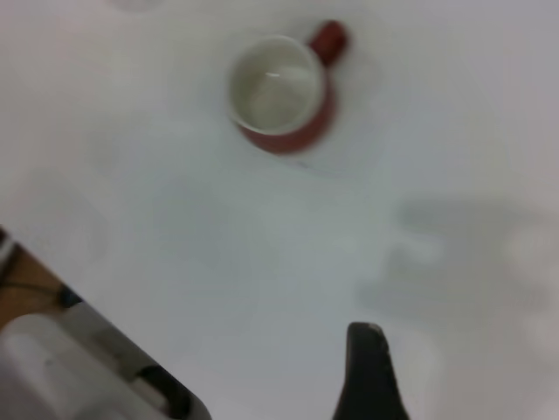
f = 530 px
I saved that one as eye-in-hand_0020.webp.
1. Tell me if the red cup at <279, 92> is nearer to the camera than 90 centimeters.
yes
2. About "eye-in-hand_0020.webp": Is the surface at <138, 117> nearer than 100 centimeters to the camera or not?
yes
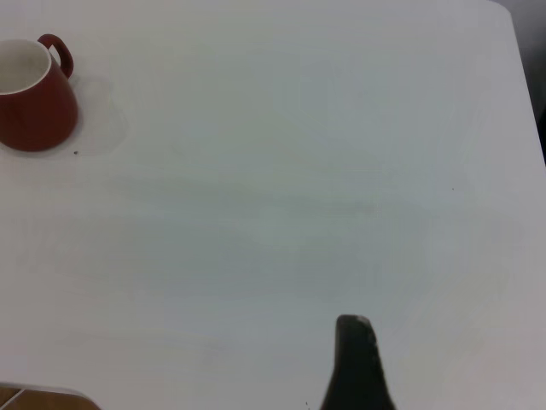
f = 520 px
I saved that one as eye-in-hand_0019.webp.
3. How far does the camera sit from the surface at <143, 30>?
about 66.1 centimeters
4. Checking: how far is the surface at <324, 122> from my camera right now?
about 59.6 centimeters
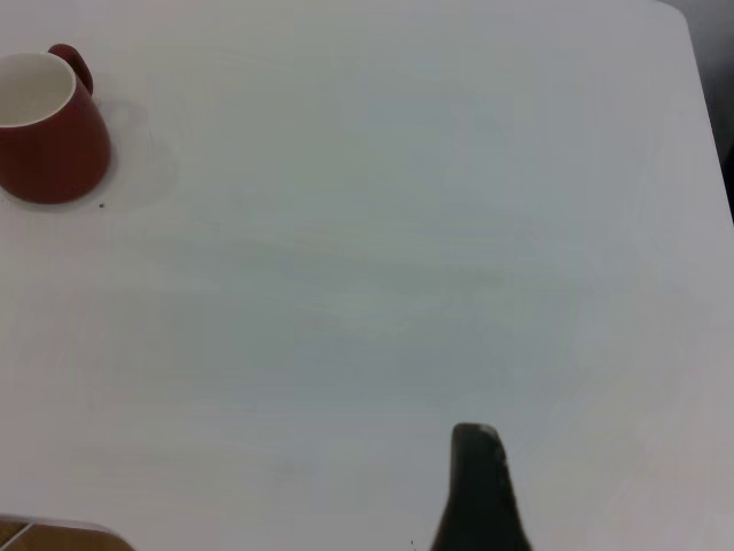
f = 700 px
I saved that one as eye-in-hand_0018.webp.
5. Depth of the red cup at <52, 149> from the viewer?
about 50.7 centimeters
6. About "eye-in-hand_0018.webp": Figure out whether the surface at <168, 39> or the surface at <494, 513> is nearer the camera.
the surface at <494, 513>
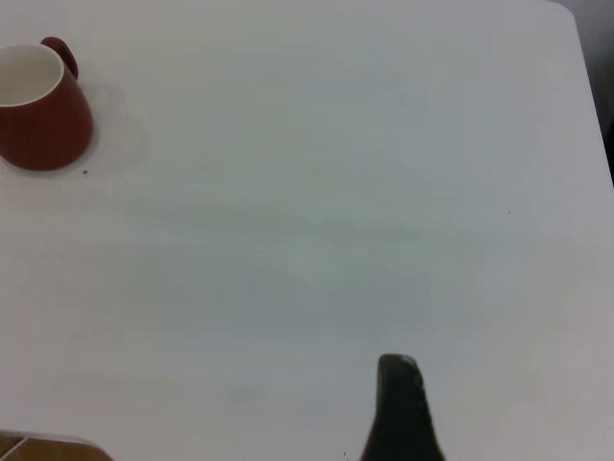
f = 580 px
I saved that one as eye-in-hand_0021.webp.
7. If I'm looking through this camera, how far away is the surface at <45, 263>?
about 51.5 centimeters
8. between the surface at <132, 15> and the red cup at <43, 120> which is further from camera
the surface at <132, 15>
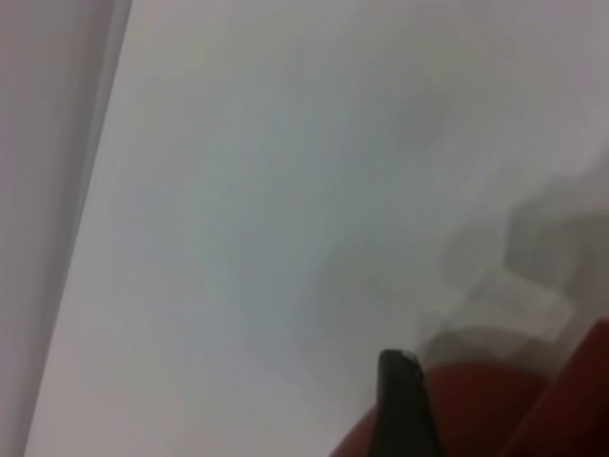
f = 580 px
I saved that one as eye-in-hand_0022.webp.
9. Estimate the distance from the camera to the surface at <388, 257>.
about 19.9 centimeters
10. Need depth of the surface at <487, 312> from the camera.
about 18.3 centimeters
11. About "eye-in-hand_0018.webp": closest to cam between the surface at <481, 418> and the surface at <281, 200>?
the surface at <481, 418>
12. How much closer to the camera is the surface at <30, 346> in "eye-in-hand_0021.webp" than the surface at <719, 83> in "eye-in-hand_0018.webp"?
36.7 centimeters
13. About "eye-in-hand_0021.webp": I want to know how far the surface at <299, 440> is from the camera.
about 44.8 centimeters
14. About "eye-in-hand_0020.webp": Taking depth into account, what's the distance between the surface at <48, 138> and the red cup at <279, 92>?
about 25.2 centimeters
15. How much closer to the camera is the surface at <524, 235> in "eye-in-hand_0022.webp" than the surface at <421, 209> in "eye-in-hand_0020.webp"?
31.0 centimeters
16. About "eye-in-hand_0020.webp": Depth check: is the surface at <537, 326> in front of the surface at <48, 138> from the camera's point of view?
yes
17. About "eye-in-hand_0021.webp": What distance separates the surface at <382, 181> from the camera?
about 57.0 centimeters
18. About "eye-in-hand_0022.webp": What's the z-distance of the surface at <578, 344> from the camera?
about 16.7 centimeters
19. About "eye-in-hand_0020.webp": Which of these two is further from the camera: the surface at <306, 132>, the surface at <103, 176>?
the surface at <103, 176>
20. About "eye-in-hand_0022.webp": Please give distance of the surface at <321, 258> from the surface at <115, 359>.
about 17.7 centimeters
